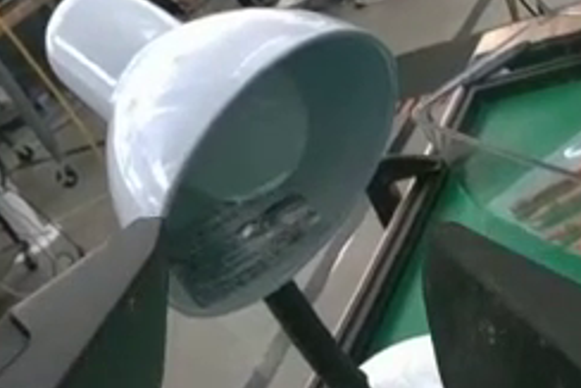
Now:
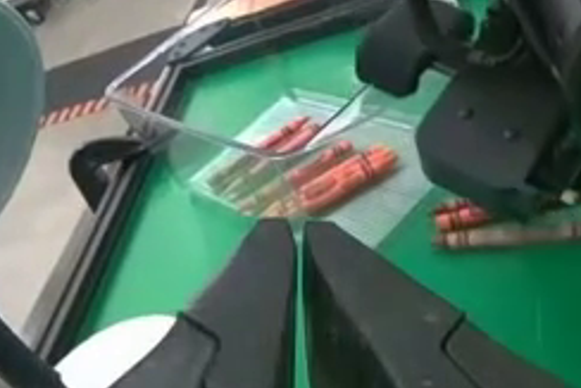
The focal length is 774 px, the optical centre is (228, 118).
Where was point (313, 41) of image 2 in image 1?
out of view
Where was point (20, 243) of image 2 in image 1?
hidden
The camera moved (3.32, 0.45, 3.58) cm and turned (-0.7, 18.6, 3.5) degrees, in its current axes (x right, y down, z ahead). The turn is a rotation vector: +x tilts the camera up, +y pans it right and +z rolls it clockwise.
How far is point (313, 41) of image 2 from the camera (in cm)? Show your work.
In image 1: out of view, so can't triangulate
Depth by eye ≈ 71.7 cm
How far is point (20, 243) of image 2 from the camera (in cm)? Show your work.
In image 1: hidden, so can't triangulate
Depth by eye ≈ 239.3 cm
